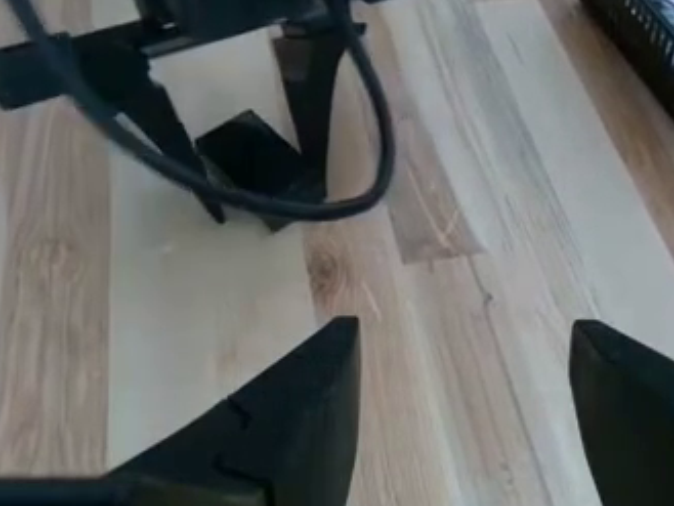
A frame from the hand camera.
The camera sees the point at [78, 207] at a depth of 0.333m.
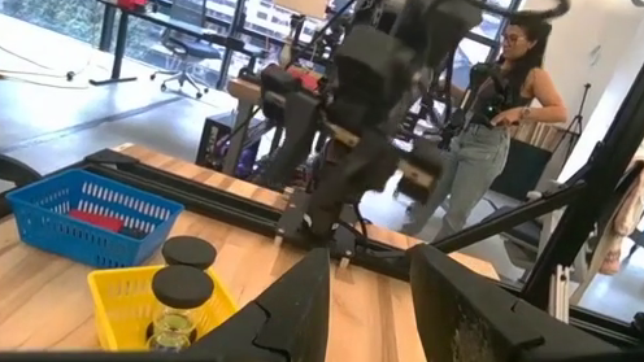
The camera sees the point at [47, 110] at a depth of 3.155m.
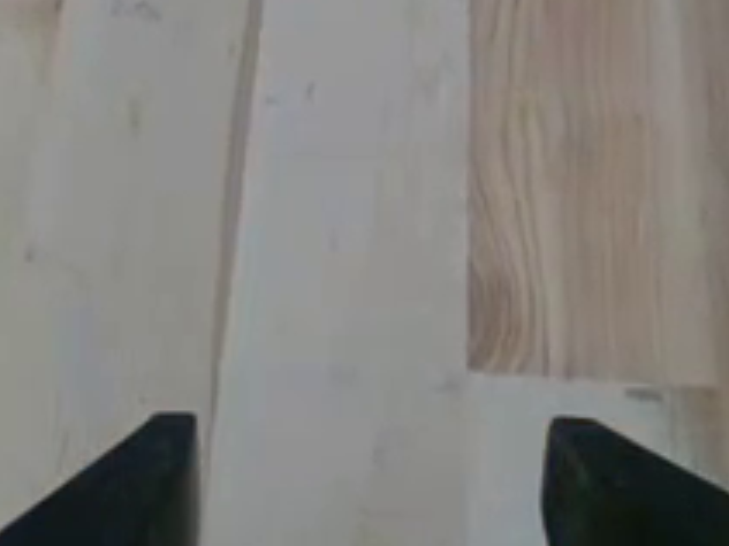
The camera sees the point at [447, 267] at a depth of 0.211m.
